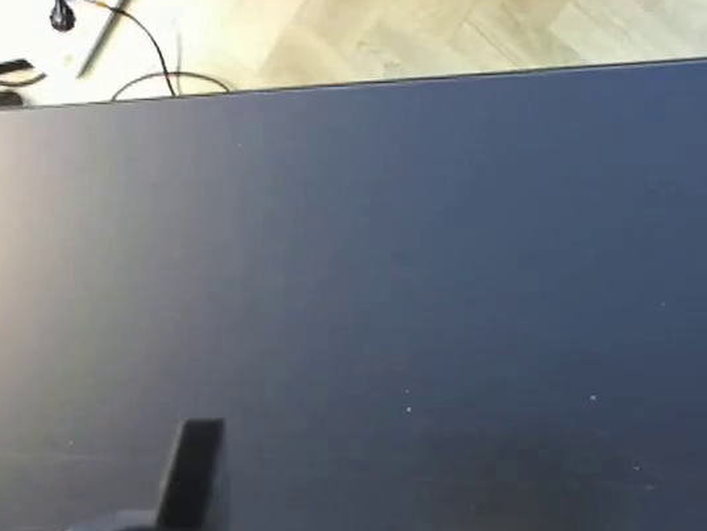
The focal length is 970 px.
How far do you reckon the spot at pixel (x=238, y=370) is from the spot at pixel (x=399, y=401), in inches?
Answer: 4 in
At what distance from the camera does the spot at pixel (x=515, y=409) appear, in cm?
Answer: 64 cm
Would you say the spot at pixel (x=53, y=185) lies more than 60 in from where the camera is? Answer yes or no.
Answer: no
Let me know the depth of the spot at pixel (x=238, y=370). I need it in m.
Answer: 0.64 m
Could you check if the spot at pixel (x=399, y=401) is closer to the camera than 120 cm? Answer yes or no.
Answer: yes
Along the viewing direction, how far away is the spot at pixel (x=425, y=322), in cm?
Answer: 63 cm
